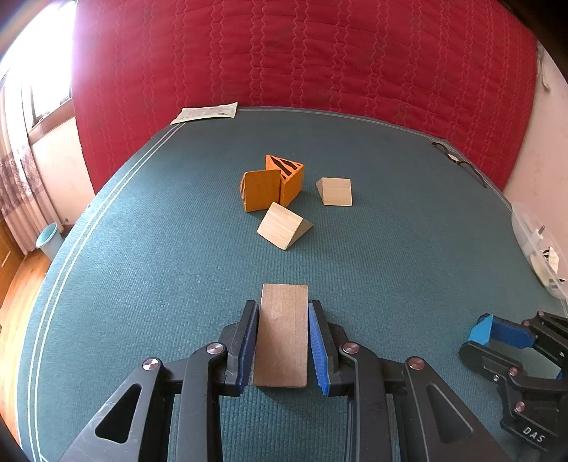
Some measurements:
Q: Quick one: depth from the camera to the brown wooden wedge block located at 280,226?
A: Estimated at 16.4 centimetres.
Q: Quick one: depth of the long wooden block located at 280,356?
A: Estimated at 10.1 centimetres.
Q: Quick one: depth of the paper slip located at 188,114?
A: Estimated at 39.6 centimetres.
